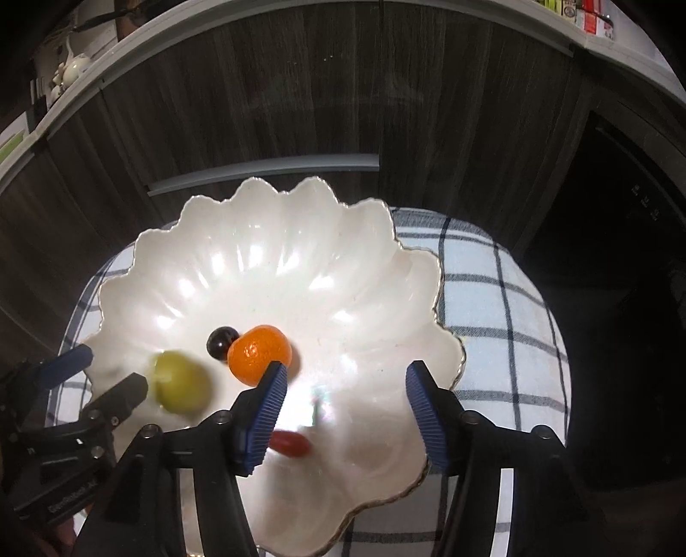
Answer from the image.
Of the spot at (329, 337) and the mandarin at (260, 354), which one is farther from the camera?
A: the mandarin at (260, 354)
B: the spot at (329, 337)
B: the spot at (329, 337)
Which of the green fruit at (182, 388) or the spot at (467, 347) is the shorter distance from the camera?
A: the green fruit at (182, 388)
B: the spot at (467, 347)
A: the green fruit at (182, 388)
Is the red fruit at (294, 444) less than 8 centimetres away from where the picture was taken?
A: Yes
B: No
B: No
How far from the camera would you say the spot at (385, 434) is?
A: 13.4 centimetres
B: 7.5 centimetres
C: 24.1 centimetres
A: 13.4 centimetres
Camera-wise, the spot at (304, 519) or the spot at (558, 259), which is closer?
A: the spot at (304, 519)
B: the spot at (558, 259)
A: the spot at (304, 519)
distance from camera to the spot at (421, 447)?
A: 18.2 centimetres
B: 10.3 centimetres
B: 10.3 centimetres
